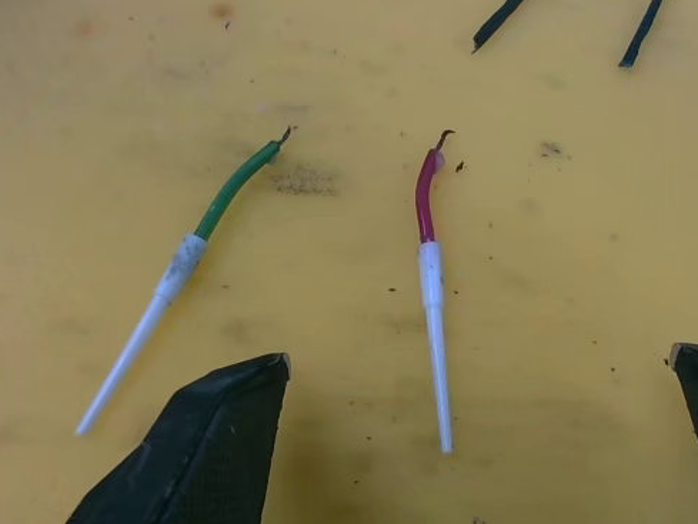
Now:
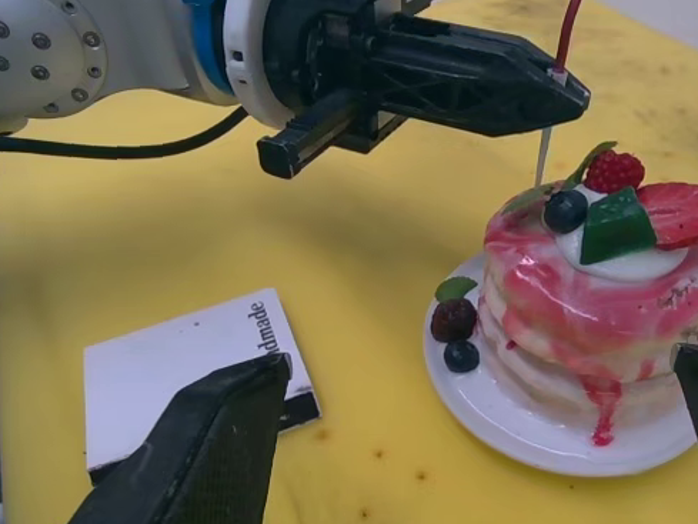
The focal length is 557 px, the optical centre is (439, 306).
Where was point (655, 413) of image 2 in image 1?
out of view
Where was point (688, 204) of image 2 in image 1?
out of view
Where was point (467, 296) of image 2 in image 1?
out of view
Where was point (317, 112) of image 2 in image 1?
out of view
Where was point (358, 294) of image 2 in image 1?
out of view
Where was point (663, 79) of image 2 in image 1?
out of view
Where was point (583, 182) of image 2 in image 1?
out of view
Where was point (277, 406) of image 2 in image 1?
on the gripper
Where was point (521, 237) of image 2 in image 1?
out of view
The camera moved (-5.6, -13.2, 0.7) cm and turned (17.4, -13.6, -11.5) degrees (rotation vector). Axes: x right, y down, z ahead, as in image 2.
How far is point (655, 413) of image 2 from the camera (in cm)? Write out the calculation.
In image 1: out of view, so can't triangulate
Depth ≈ 19.5 cm
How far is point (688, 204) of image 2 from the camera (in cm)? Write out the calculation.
In image 1: out of view, so can't triangulate
Depth ≈ 17.3 cm
